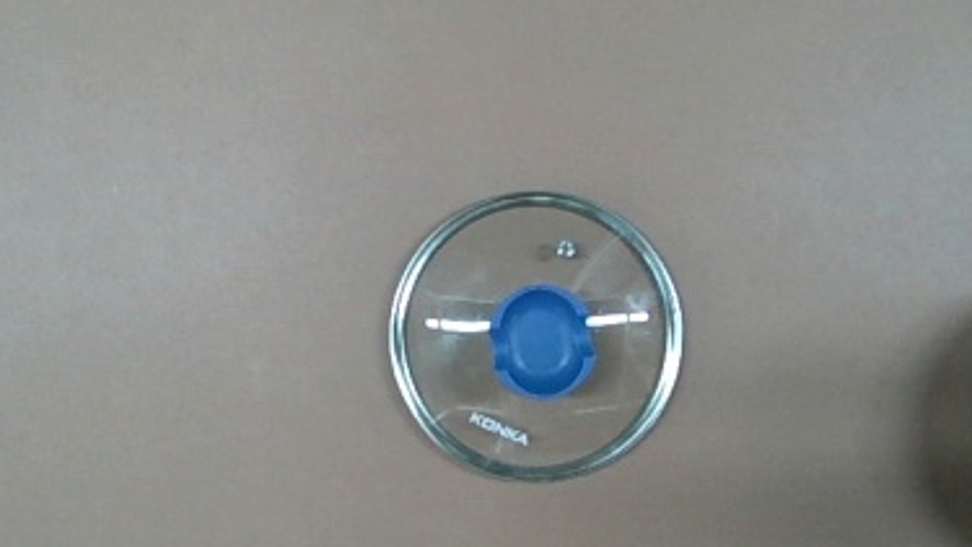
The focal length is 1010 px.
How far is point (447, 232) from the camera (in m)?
0.604
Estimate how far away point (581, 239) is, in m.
0.606
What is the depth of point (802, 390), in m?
0.605
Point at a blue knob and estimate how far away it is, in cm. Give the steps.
Location: (540, 325)
Edges: (543, 286), (543, 397)
Apparent size = 397 - 286 = 111 px
Actual size ≈ 6.1 cm
Depth = focal length × actual size / apparent size = 1010 × 6.1 / 111 = 55.5 cm
